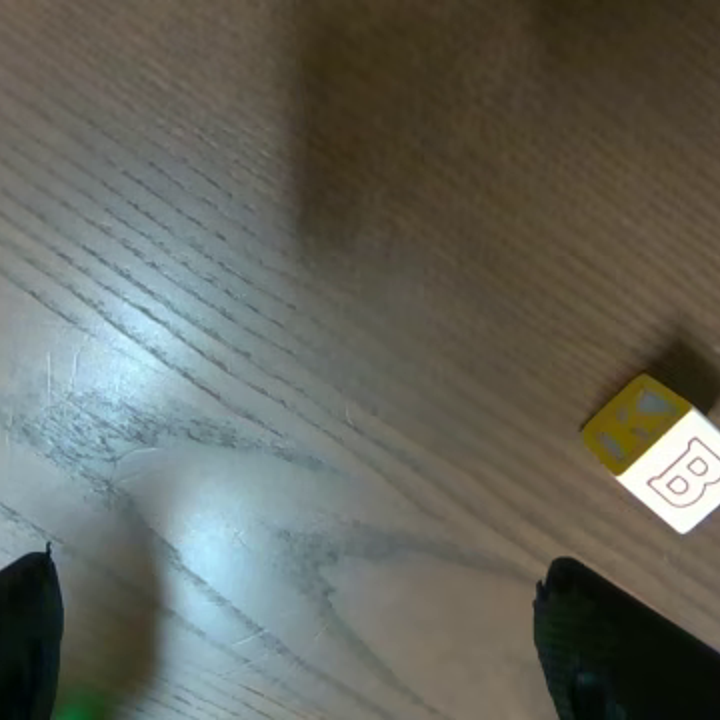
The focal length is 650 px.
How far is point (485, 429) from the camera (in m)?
0.21
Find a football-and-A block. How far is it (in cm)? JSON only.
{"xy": [663, 449], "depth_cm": 18.5}
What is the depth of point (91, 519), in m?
0.23
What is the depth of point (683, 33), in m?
0.18
